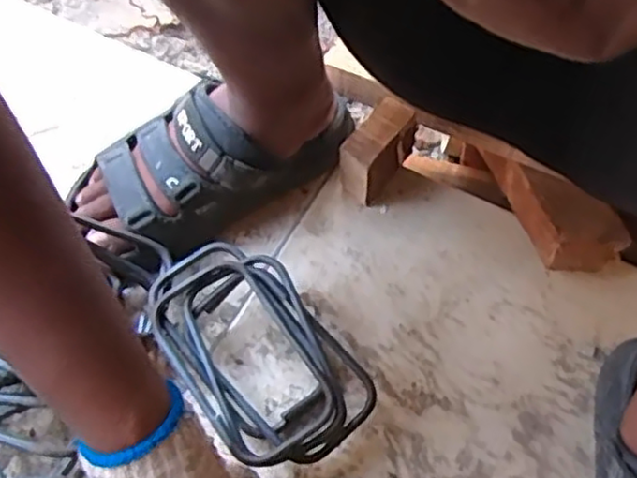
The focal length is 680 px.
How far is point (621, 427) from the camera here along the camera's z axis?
440mm

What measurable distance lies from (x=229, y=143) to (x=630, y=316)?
34.8 centimetres

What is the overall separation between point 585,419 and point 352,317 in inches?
7.46

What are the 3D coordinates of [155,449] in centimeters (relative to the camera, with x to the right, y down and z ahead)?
(-7.6, 9.9, 32.1)

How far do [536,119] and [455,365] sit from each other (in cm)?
19.6

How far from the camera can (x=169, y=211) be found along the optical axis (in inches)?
21.07

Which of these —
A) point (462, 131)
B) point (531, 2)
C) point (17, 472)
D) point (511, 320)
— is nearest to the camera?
point (531, 2)

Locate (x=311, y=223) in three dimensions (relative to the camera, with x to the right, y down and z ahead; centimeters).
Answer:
(-0.6, -1.3, 57.9)

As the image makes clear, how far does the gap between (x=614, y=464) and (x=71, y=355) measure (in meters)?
0.33

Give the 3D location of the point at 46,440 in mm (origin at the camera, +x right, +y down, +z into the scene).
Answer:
(-193, 144, 487)

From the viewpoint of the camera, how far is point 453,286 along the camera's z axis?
0.55m

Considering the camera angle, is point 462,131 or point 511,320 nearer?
point 511,320

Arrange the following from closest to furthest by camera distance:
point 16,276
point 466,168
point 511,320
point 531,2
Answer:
point 531,2, point 16,276, point 511,320, point 466,168

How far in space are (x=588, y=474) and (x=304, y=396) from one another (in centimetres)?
21.0

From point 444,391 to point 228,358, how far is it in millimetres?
167

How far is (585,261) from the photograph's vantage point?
1.691ft

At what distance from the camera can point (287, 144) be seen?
548 mm

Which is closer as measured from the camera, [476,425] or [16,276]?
[16,276]

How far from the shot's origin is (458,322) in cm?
53.3

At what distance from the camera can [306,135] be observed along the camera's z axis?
570mm

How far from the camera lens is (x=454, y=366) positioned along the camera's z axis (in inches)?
20.23

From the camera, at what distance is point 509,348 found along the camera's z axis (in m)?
0.52

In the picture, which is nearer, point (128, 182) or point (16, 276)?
point (16, 276)
